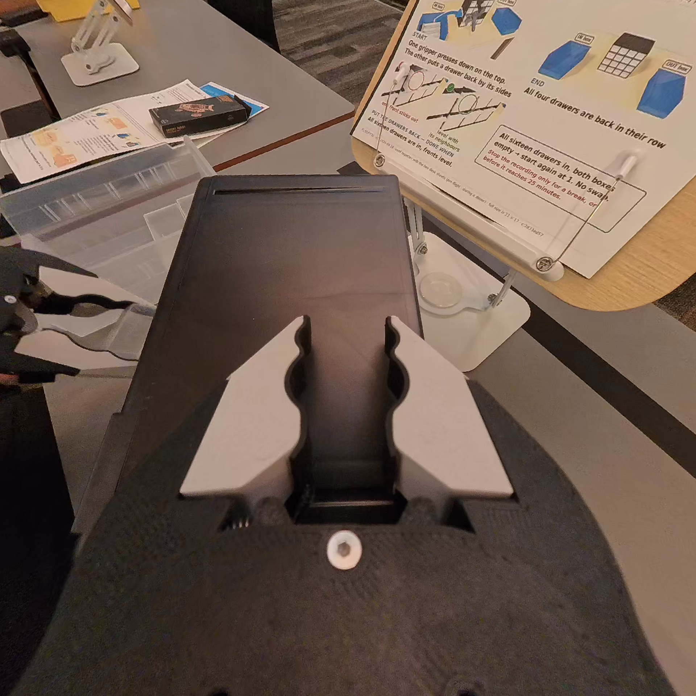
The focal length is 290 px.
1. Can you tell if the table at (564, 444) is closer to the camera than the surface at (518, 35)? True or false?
False.
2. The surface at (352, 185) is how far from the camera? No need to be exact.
The distance from the camera to the surface at (352, 185) is 216mm.
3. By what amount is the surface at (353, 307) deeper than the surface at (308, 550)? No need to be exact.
With the surface at (308, 550) set to zero depth, the surface at (353, 307) sits at 116mm.
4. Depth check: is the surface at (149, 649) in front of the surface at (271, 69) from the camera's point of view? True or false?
True.
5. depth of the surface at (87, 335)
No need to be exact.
In this image, the depth of the surface at (87, 335) is roughly 417mm.
